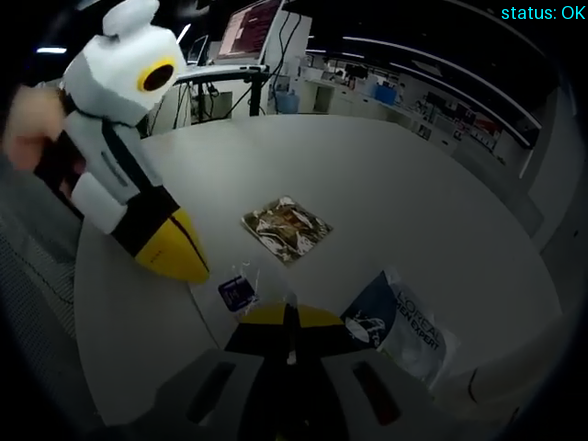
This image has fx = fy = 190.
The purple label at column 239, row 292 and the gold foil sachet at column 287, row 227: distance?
about 3.0 inches

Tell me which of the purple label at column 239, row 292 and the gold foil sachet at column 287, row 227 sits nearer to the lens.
the purple label

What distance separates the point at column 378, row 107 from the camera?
about 77.8 inches

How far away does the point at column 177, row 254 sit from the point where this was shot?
about 3.7 inches

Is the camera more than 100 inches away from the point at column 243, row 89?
nope

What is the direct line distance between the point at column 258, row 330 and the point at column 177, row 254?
about 2.4 inches

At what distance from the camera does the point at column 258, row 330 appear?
about 3.0 inches

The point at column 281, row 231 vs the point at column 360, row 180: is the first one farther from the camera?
nope

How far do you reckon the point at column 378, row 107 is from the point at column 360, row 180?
about 94.5 inches

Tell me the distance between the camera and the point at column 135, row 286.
about 4.2 inches

